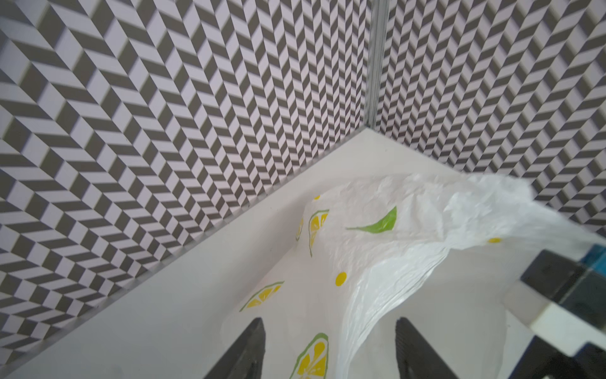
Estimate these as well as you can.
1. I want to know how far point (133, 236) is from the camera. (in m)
Around 0.395 metres
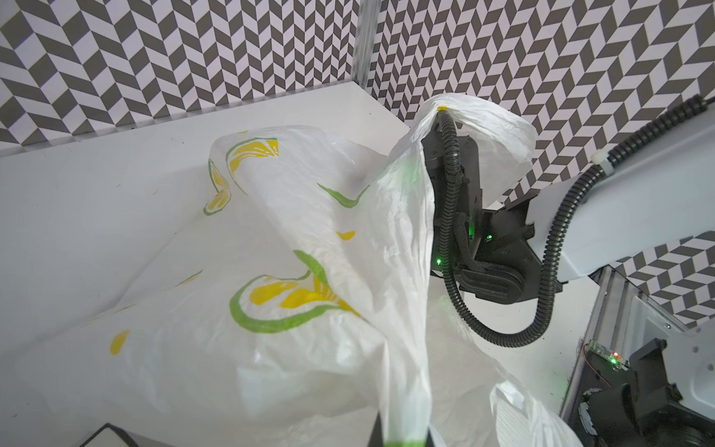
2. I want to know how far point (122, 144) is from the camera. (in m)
Around 0.440 metres
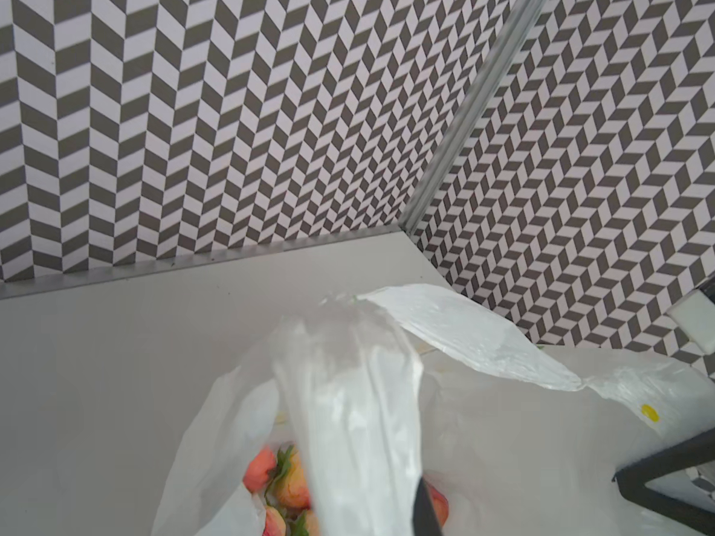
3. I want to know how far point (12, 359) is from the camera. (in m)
Around 0.403 metres
